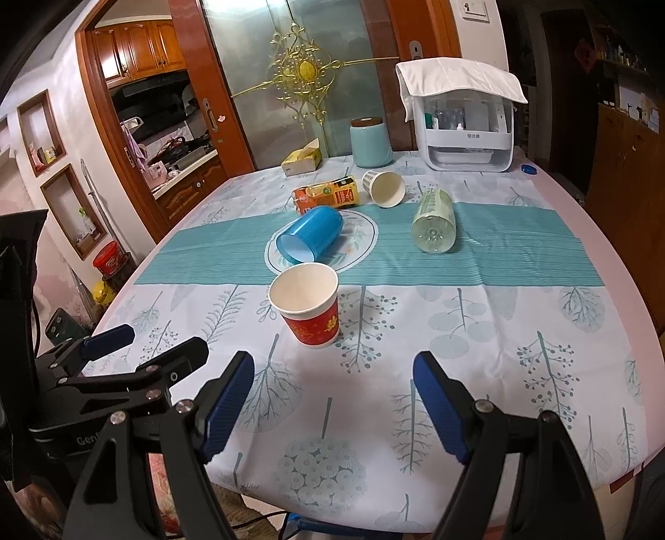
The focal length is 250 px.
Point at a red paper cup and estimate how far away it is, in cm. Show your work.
Location: (303, 293)
Opposite edges: (303, 263), (304, 344)
Size in the image = √((304 − 303)² + (344 − 263)²) = 81 px
True size ≈ 8.9 cm
Depth = focal length × true size ÷ size in the image = 250 × 8.9 ÷ 81 = 27.5 cm
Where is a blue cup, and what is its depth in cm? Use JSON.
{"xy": [310, 235], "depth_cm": 36.3}
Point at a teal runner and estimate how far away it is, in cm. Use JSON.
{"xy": [504, 246], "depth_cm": 33.4}
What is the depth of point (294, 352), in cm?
28.8
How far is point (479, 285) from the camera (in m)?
0.296
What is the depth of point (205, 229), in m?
0.604
